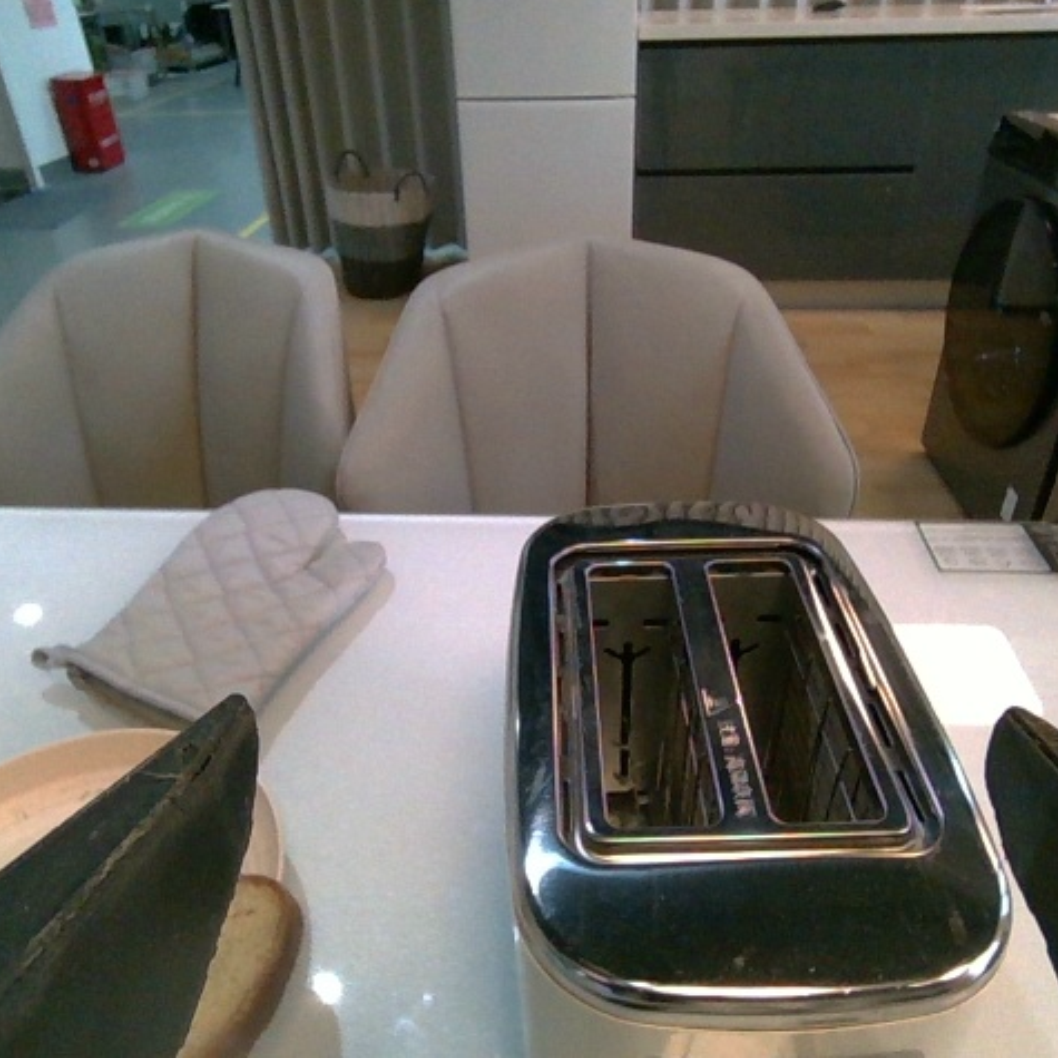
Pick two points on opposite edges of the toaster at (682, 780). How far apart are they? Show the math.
True span ~ 15.2 cm
Edges: (508, 780), (965, 780)
Span in pixels = 965 - 508 = 457 px
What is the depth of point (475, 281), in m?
0.882
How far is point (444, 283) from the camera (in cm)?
88.7
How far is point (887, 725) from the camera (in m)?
0.319
